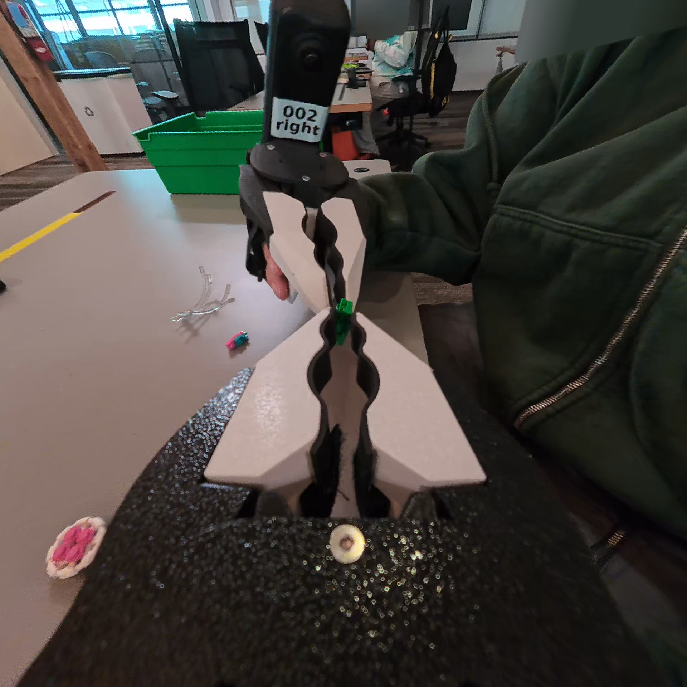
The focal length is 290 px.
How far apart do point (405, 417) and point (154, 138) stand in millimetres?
667

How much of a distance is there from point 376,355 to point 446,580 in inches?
2.60

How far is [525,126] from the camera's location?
0.280m

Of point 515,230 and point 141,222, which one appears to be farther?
point 141,222

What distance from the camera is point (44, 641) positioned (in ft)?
0.460

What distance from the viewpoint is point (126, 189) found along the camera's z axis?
61.7 centimetres

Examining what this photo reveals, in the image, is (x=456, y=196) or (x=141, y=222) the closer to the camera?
(x=456, y=196)

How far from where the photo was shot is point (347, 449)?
20.0 cm

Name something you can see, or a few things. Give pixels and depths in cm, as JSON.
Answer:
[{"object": "dark green sleeve", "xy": [427, 223], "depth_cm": 33.3}, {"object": "green bin", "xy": [200, 160], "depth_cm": 52.0}, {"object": "grey table", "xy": [93, 371], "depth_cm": 26.1}]

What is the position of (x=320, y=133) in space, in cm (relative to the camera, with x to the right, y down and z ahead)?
(-1.8, -16.2, 22.2)

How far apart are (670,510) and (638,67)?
0.297 meters

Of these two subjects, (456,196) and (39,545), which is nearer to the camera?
(39,545)

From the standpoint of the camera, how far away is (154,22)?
13.270 ft

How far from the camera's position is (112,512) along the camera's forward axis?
0.179 meters

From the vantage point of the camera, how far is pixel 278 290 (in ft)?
0.697

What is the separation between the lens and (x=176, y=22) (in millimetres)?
1453

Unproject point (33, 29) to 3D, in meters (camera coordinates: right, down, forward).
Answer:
(-2.416, -2.447, 2.246)

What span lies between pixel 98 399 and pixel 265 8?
7.251m
